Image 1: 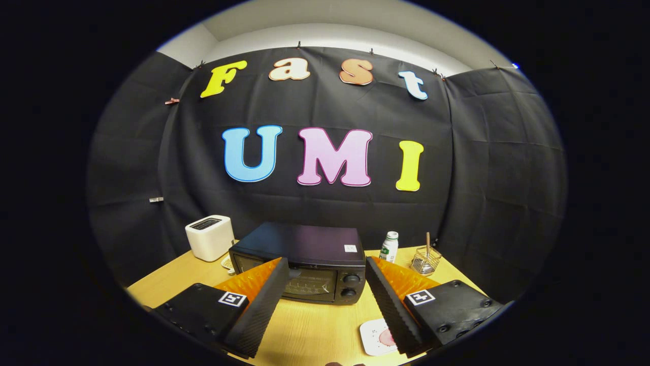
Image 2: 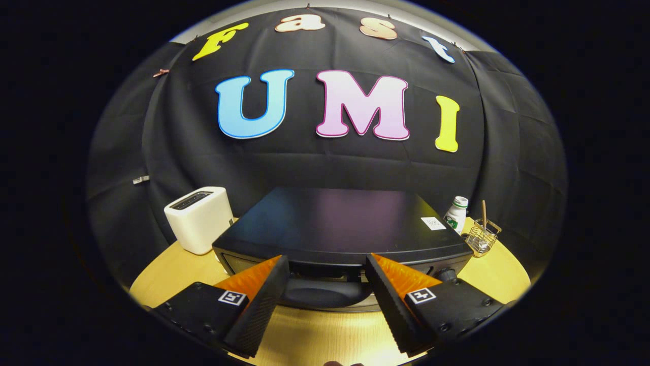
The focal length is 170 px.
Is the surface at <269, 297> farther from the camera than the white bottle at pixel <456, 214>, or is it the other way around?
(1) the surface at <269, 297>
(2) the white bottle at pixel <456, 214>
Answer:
(2)
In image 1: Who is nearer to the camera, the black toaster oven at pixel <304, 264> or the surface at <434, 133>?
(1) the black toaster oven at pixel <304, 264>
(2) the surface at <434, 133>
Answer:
(1)
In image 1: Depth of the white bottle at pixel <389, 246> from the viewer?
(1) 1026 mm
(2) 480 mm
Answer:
(2)
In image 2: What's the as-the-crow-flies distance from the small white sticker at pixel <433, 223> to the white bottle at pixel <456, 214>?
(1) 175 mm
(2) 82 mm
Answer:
(1)
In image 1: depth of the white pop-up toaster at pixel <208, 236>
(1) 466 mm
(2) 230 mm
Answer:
(1)
